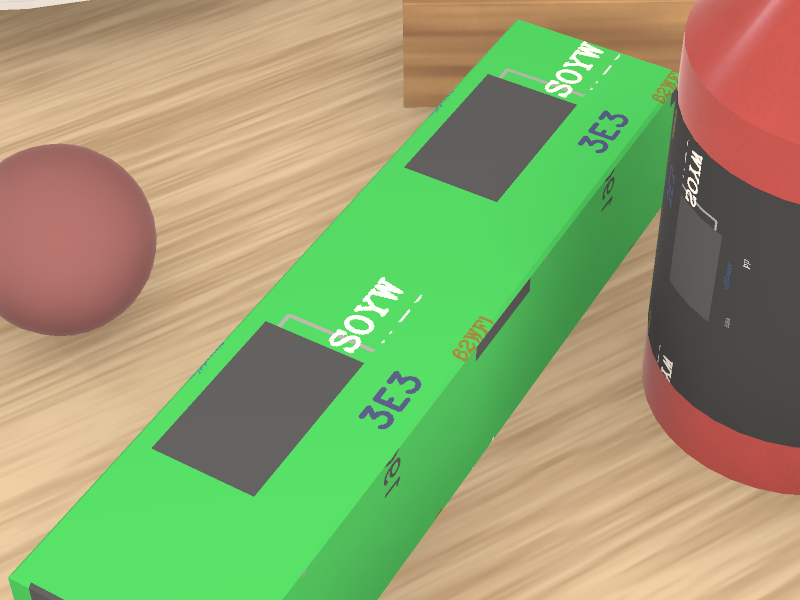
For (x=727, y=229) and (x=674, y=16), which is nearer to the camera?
(x=727, y=229)

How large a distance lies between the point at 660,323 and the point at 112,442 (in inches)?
4.71

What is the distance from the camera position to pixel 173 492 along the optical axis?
32.0 cm

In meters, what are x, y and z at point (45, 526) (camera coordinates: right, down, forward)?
(-0.073, 0.047, 0.363)

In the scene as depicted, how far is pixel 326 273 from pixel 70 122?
0.126 meters

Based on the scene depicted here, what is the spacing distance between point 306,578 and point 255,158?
0.162m

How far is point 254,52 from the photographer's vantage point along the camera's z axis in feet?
1.567

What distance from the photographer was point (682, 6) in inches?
17.23

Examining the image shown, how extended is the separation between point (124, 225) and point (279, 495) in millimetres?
88

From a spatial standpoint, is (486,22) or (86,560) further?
(486,22)

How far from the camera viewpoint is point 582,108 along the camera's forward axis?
1.305 ft

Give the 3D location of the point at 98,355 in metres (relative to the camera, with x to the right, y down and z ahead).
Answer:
(-0.068, 0.013, 0.397)

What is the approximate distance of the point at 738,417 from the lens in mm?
357

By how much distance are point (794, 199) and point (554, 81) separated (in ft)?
0.337

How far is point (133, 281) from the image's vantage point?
1.265 ft

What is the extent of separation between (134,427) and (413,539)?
0.228ft

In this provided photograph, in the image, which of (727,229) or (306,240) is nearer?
(727,229)

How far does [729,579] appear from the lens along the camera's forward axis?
1.154ft

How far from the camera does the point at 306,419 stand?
1.089 ft

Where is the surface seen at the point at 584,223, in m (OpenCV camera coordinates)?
(0.040, -0.016, 0.379)

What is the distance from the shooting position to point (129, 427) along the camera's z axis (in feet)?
1.253
